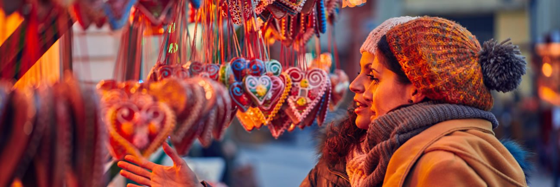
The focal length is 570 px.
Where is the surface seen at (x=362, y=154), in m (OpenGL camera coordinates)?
(0.26, -0.19, -1.78)

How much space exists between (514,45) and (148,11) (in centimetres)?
103

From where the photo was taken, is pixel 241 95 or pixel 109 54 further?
pixel 109 54

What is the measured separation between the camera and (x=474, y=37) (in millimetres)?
1634

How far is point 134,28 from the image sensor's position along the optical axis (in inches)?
74.4

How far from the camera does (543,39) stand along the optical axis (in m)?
8.55

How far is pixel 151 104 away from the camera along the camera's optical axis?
113 cm

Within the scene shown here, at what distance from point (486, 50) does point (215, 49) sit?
81 cm

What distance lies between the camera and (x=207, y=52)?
1726 mm

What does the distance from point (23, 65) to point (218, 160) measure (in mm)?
3466

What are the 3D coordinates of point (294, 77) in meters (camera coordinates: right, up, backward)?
(0.05, 0.05, -1.77)

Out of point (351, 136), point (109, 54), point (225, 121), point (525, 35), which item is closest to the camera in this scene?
point (225, 121)

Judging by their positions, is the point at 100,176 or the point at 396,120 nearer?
the point at 100,176

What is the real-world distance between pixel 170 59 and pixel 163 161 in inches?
55.0

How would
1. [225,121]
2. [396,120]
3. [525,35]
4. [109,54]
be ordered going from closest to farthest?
[225,121] → [396,120] → [109,54] → [525,35]

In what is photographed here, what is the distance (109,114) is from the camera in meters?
1.11

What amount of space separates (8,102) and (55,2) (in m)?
0.19

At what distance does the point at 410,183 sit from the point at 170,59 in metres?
0.75

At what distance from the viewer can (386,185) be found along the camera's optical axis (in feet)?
4.82

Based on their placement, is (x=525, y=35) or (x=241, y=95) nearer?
(x=241, y=95)

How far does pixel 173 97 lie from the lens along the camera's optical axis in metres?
1.13

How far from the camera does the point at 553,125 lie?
24.3 feet

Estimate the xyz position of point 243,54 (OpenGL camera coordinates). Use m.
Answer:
(-0.12, 0.12, -1.81)
